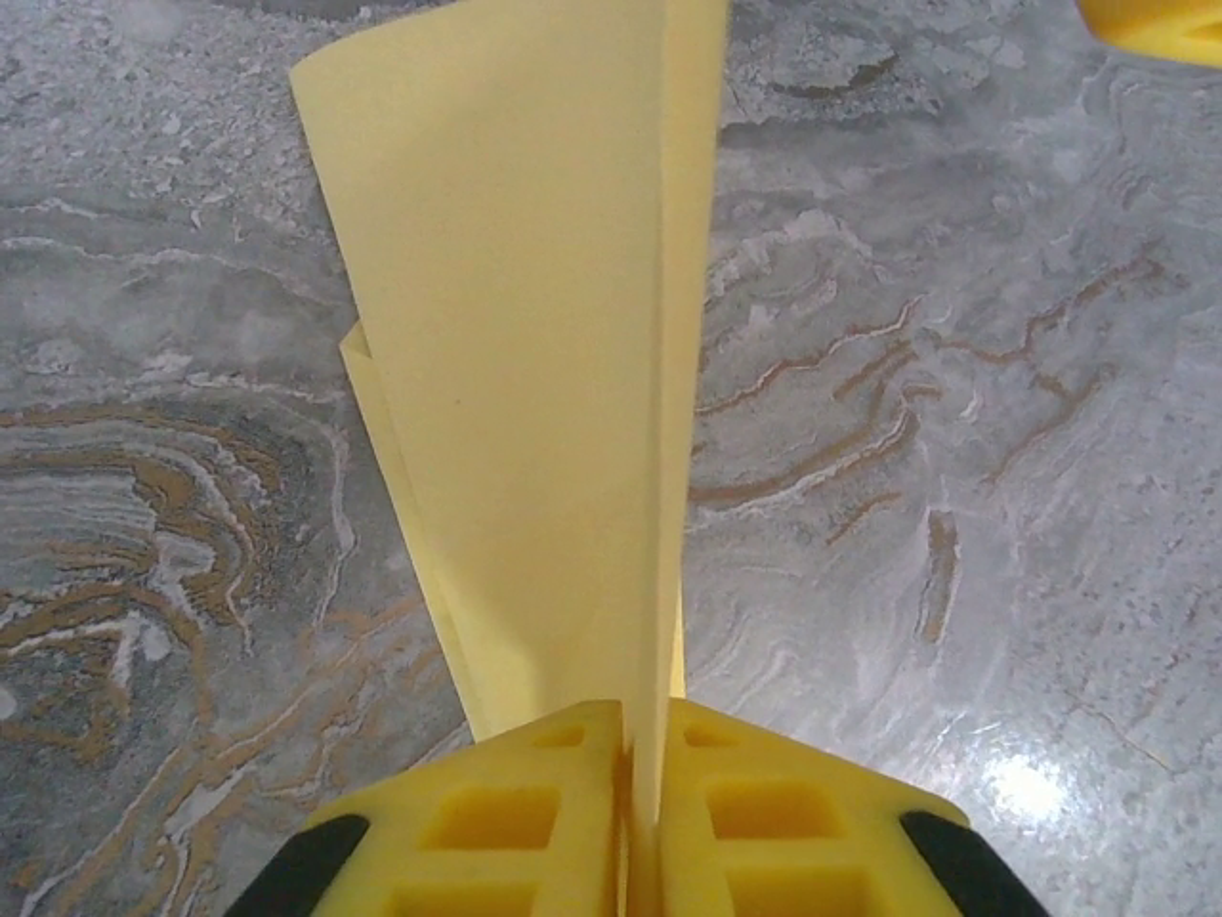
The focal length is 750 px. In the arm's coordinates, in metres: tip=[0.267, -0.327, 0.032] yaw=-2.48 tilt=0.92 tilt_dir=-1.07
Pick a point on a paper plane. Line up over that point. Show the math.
Paper plane: pixel (516, 381)
Spot straight below the gripper: (608, 752)
Gap right in the picture ~ -0.017 m
Gap up in the picture ~ 0.059 m
Picture right, in the arm's axes = (cos(yaw), sin(yaw)) = (cos(-2.48), sin(-2.48)) = (-0.789, -0.614)
Picture up, in the arm's axes = (-sin(yaw), cos(yaw)) = (0.614, -0.789)
Move = gap right * picture right + gap up * picture up = -0.017 * (-0.789, -0.614) + 0.059 * (0.614, -0.789) = (0.050, -0.036) m
Goal = tip + move = (0.267, -0.327) + (0.050, -0.036) = (0.317, -0.363) m
Length of the move = sqrt(0.050**2 + (-0.036)**2) = 0.062 m
Lined up already (within 0.02 m)? 0.062 >= 0.02, so no
